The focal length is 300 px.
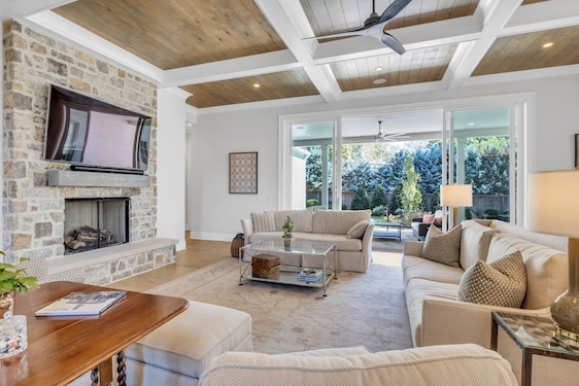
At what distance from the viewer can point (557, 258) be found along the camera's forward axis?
65.3 inches

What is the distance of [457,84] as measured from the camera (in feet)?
16.7

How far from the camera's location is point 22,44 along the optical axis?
9.99 ft

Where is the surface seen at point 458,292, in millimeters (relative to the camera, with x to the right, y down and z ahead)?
(1026, 606, 1870)

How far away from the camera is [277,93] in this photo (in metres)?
5.84

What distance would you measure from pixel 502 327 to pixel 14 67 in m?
4.66

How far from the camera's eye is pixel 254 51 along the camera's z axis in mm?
4087

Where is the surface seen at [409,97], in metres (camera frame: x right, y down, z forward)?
(2.20, -1.76, 5.55)

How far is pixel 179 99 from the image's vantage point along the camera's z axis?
221 inches

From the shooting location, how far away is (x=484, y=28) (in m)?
3.19

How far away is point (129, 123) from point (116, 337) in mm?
4013

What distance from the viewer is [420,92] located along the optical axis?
216 inches

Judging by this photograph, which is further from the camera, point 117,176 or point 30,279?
point 117,176

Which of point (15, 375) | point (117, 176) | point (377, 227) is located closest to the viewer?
point (15, 375)

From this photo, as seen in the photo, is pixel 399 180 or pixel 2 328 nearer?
pixel 2 328

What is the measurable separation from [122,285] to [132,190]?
149 cm

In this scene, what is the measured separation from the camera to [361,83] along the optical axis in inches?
214

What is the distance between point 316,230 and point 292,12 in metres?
3.34

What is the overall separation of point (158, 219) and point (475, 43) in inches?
208

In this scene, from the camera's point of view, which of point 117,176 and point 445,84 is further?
point 445,84

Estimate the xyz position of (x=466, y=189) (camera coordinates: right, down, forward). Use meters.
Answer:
(2.20, -0.04, 3.83)

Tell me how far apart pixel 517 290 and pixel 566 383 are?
439mm

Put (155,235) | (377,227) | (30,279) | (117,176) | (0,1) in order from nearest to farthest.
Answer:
(30,279) < (0,1) < (117,176) < (155,235) < (377,227)
